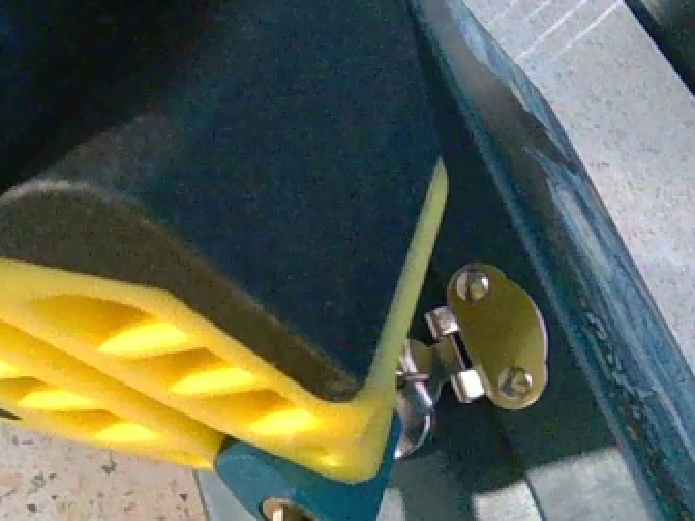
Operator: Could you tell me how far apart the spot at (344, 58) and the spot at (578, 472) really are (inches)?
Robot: 2.8 in
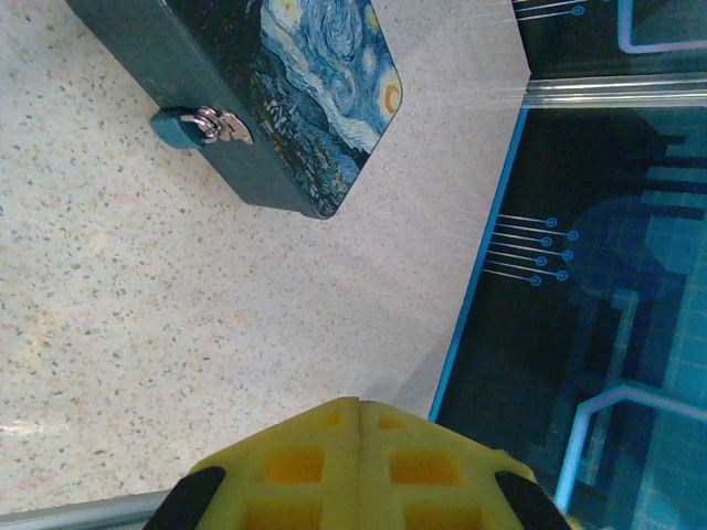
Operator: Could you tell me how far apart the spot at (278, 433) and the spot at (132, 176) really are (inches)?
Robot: 8.8 in
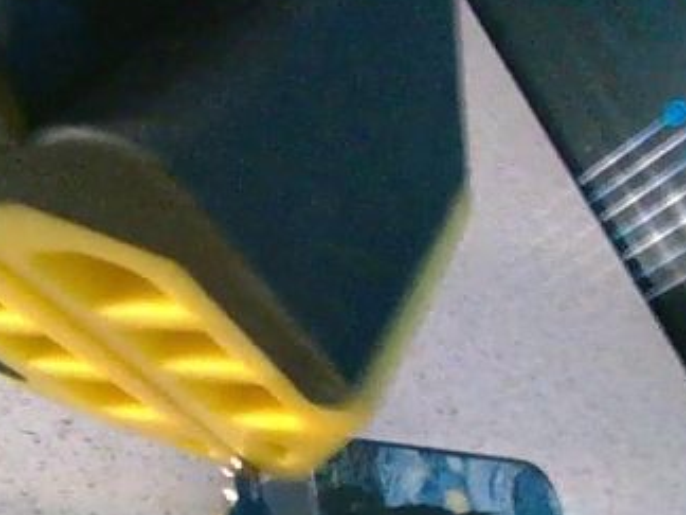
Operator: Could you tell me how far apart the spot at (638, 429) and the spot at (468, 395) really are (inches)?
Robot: 6.1 in
